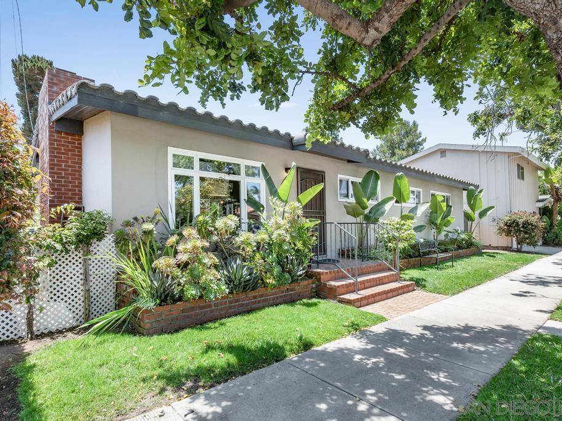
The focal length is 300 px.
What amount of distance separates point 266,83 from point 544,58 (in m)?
4.31

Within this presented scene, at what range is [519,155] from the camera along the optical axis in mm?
17706

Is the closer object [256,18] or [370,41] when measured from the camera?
[370,41]

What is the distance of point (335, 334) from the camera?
4.81 meters

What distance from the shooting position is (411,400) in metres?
3.06

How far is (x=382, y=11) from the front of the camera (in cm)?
360

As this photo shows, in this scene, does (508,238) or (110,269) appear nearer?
(110,269)

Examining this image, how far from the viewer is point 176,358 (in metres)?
3.88

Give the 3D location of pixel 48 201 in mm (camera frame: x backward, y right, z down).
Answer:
(-6365, -4808, -176)

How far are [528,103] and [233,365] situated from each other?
20.2ft

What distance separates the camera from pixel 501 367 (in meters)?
3.65

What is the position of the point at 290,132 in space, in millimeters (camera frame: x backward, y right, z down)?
(-8474, 278, -2164)

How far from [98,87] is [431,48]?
241 inches

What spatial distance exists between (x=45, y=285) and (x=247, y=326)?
338 centimetres

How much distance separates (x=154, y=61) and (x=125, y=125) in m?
3.23

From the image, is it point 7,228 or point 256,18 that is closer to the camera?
point 7,228

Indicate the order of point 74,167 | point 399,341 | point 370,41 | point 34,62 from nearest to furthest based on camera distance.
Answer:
1. point 370,41
2. point 399,341
3. point 74,167
4. point 34,62

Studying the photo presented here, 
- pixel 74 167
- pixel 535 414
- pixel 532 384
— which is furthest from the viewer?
pixel 74 167

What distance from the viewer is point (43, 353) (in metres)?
4.16

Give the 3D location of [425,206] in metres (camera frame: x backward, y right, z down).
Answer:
(-11.58, 5.54, -0.14)

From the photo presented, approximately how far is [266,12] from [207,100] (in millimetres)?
2075

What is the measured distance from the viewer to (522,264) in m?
11.9

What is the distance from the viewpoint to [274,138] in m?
8.11
